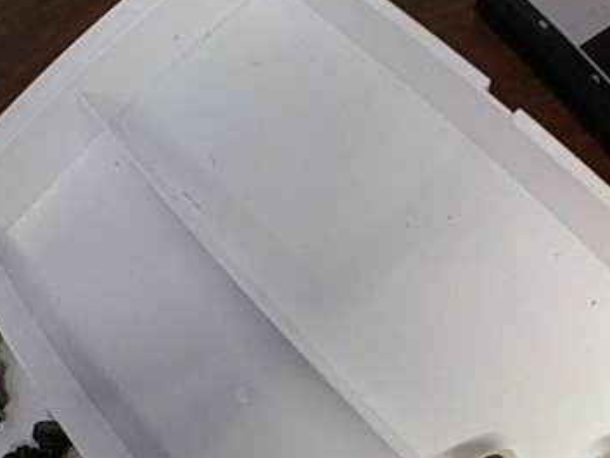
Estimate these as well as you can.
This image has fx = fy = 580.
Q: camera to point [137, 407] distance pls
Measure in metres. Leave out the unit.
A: 0.211
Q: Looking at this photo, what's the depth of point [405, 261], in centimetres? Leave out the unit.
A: 20.9
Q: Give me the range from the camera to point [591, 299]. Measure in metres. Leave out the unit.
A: 0.192
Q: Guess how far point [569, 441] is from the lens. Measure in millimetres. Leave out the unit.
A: 180
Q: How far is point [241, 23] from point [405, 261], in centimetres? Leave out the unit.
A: 13.0
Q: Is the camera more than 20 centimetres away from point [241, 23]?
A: yes
